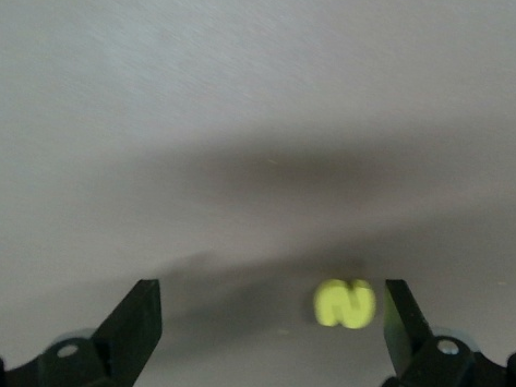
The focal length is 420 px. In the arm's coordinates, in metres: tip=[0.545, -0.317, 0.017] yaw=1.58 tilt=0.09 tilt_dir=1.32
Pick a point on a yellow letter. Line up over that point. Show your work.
Yellow letter: at (345, 304)
Spot straight below the gripper: (270, 263)
Offset right in the image ≈ 0.032 m
Offset up in the image ≈ -0.016 m
Image right, in the arm's axes = (cos(yaw), sin(yaw)) = (cos(1.58), sin(1.58)) = (-0.009, 1.000)
Image up, in the arm's axes = (-sin(yaw), cos(yaw)) = (-1.000, -0.009)
Move = offset right × image right + offset up × image up = 0.032 × (-0.009, 1.000) + (-0.016) × (-1.000, -0.009) = (0.016, 0.032) m
Goal = tip + move = (0.545, -0.317) + (0.016, 0.032) = (0.561, -0.285) m
Distance to move = √(0.016² + 0.032²) = 0.036 m
Lined up to begin with (within 0.02 m)? 0.036 ≥ 0.02, so no
